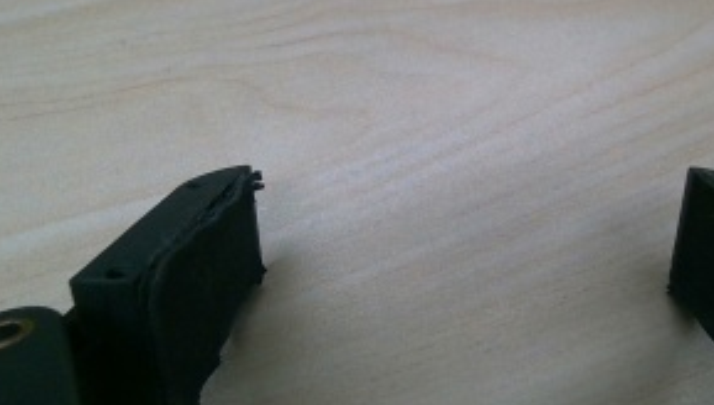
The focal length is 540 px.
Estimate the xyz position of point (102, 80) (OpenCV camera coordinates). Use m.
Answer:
(-0.059, -0.029, 0.132)

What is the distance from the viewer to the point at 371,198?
0.112 metres

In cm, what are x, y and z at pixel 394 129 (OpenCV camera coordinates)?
(0.8, -1.6, 11.8)

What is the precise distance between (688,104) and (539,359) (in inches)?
2.69

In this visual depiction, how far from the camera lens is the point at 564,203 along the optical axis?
106mm

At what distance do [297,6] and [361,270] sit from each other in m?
0.072

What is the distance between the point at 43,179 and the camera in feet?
0.400

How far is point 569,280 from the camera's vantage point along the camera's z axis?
10.0 centimetres

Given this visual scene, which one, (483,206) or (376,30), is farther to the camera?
(376,30)

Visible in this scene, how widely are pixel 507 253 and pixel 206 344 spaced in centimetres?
5.7

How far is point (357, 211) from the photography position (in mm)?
111

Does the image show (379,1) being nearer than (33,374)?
No

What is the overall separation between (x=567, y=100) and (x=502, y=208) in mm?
32

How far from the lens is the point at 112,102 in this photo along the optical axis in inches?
5.07

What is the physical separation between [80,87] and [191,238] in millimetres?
79

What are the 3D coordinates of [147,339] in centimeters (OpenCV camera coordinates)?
(-2.4, 1.6, 6.6)

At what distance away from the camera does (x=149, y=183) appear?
11.9 cm

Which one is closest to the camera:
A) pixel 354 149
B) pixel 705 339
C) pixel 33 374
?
pixel 33 374

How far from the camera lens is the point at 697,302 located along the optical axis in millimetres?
85

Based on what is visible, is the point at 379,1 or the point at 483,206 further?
the point at 379,1

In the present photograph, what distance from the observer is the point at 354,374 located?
3.84 inches

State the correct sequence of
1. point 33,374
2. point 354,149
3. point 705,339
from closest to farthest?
1. point 33,374
2. point 705,339
3. point 354,149

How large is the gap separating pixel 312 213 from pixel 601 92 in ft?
0.232
